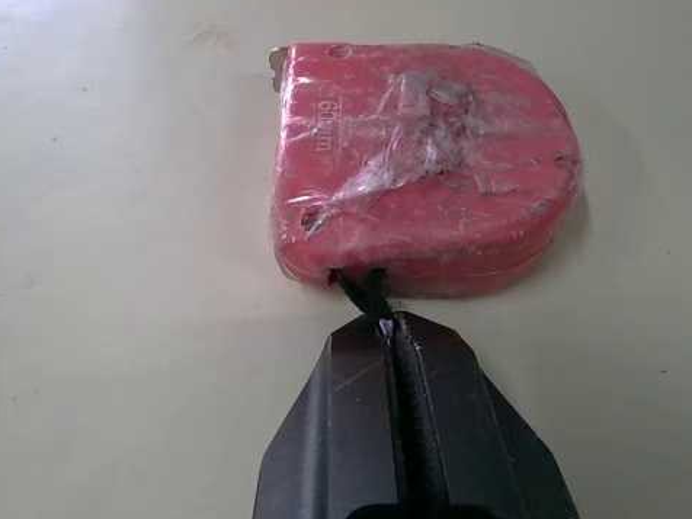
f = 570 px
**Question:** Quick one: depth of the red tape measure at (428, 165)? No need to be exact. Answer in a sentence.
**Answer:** The red tape measure at (428, 165) sits about 100 mm away.

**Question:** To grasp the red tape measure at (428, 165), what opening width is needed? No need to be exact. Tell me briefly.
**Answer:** Around 55 mm across.

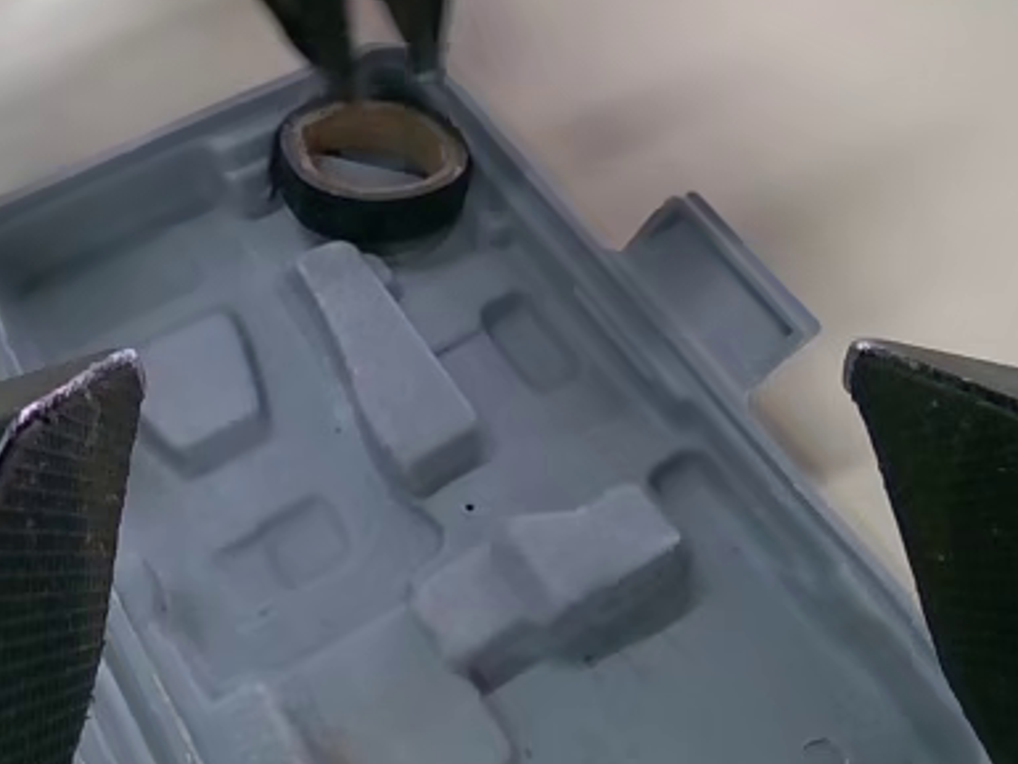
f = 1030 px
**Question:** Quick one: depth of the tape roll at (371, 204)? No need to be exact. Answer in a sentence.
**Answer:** The tape roll at (371, 204) sits about 224 mm away.

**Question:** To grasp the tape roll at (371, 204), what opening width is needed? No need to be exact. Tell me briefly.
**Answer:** Around 45 mm across.

